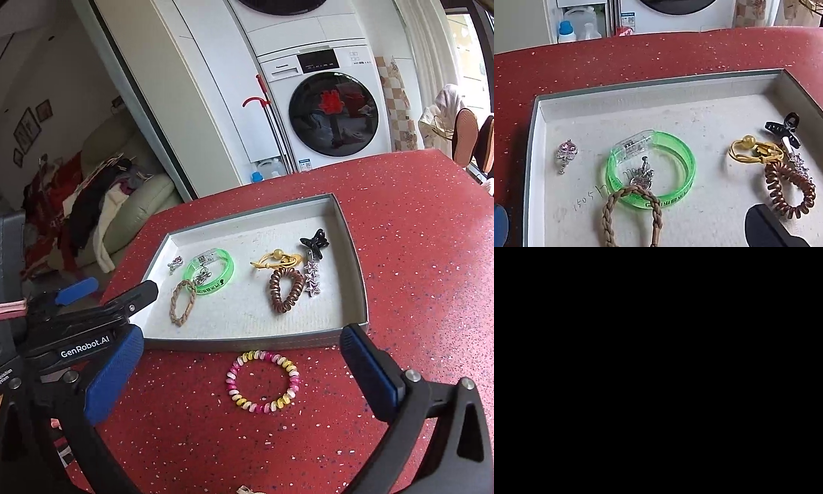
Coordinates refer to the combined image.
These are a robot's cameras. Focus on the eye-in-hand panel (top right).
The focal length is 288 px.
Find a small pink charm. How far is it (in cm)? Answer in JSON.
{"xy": [567, 154], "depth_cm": 25.7}
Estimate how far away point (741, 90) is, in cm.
31.5
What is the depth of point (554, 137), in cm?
28.2
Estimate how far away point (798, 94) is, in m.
0.285
